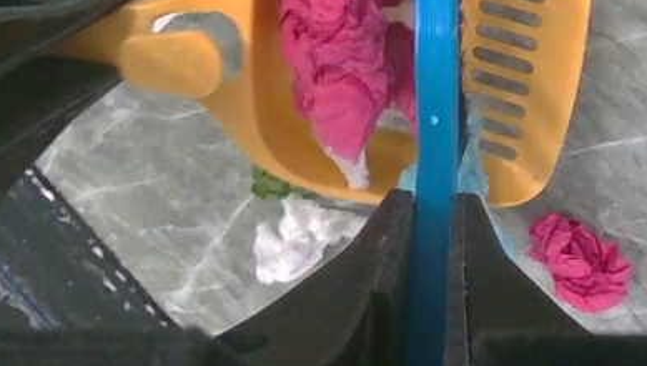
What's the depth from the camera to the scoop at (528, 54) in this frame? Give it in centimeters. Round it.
The depth is 22 centimeters.
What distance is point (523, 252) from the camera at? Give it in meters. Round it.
I'd say 0.30 meters.
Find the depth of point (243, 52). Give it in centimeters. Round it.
It's about 23 centimeters away.
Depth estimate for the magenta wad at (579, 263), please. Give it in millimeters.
Around 274 millimeters.
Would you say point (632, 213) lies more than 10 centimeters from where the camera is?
Yes.
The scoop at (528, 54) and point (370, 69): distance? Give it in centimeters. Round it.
About 5 centimeters apart.
